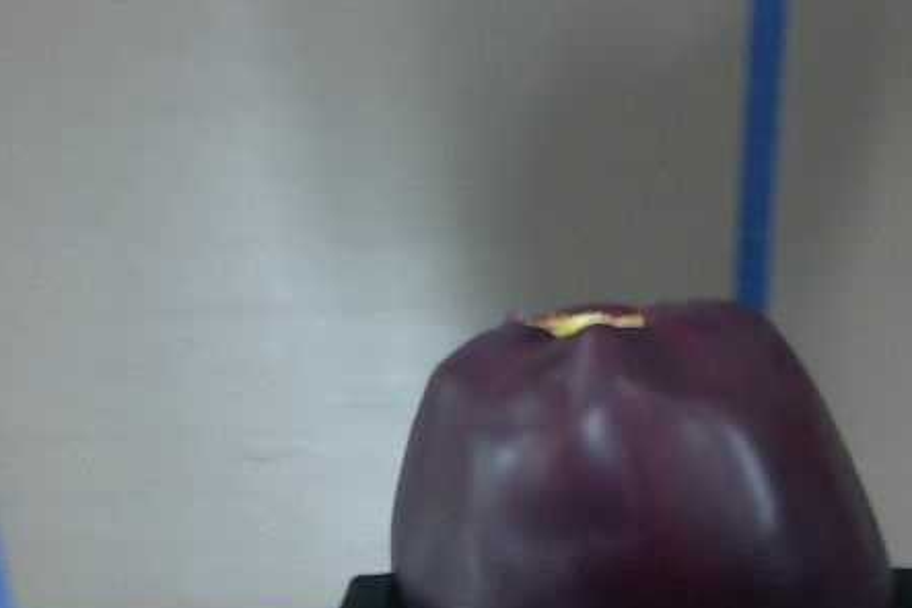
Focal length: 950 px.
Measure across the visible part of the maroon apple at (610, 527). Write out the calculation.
Physical size ≈ 7.2 cm
Edges: (392, 527), (875, 527)
Size in the image = 875 − 392 = 483 px
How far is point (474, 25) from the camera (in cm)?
25.7
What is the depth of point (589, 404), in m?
0.131
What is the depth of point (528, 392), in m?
0.136
